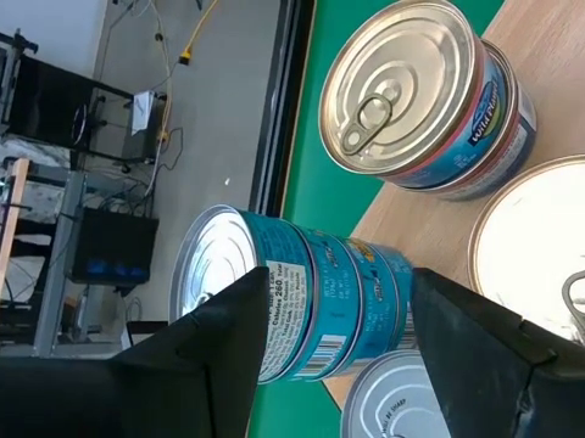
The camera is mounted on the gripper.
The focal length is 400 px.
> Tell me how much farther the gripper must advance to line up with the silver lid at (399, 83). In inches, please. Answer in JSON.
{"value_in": 3.6}
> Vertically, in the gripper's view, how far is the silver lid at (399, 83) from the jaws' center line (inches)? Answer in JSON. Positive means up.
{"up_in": 2.1}
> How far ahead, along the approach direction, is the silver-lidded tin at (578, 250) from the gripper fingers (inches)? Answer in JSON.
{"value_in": 1.7}
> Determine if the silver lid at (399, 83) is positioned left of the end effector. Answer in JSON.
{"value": false}
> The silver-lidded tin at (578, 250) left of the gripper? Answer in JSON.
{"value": false}
